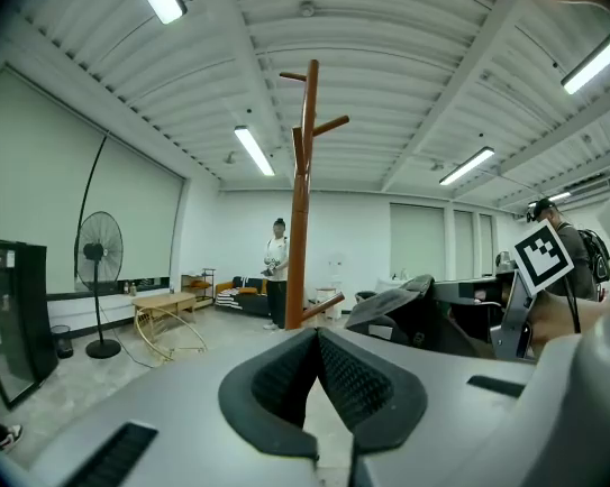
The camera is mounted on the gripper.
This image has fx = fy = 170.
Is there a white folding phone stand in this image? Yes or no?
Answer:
no
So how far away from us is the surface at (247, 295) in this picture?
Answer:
approximately 4.2 metres
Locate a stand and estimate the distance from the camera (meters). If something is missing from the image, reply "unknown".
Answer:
(301, 184), 0.4 metres
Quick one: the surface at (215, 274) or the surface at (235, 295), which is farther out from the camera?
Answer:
the surface at (215, 274)
